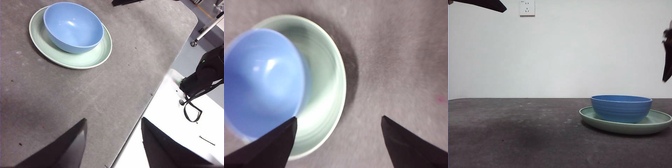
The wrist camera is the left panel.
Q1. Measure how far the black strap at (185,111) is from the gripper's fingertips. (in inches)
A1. 15.3 inches

